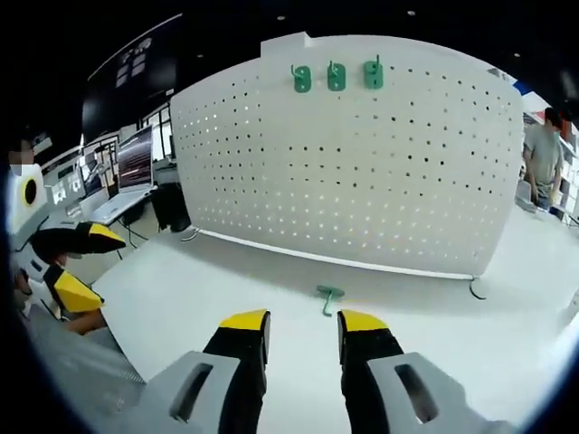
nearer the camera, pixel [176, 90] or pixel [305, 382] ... pixel [305, 382]
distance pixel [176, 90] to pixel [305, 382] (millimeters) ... 728
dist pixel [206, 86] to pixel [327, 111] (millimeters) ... 253
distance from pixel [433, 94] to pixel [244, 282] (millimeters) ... 420
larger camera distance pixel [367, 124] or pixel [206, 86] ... pixel [206, 86]
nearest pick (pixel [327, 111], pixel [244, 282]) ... pixel [327, 111]
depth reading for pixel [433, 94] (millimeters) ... 168
